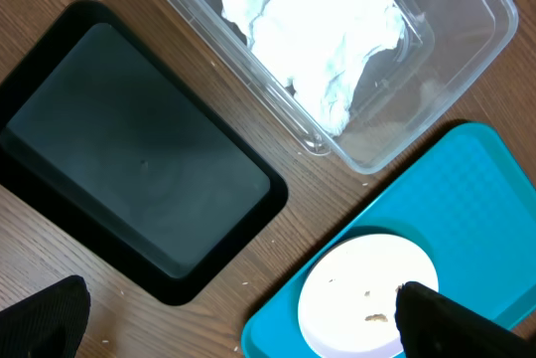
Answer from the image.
Is the black tray near (91, 133) most distant from the left or right edge of the photo? -> right
What sign is the black tray near (91, 133)'s horizontal offset from centre if leftward counts as positive, negative or positive? -> positive
